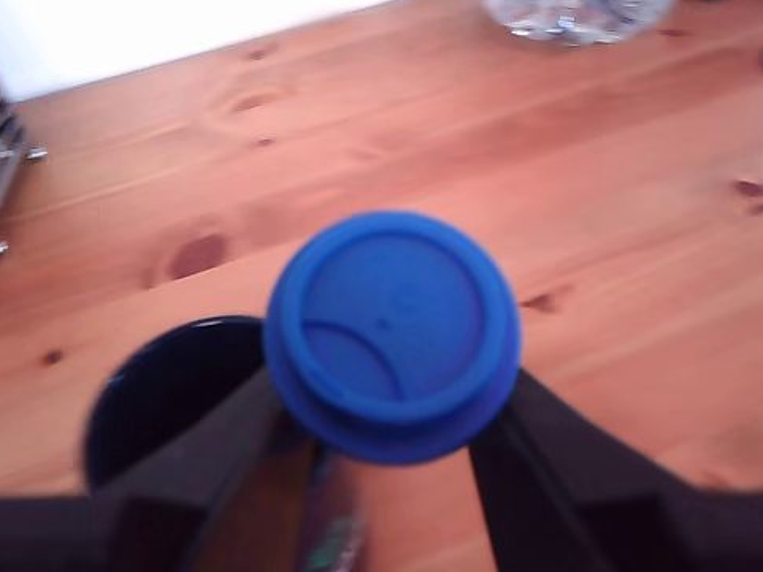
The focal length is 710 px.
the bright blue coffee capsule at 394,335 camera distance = 3.8 in
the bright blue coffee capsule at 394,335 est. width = 1.4 in
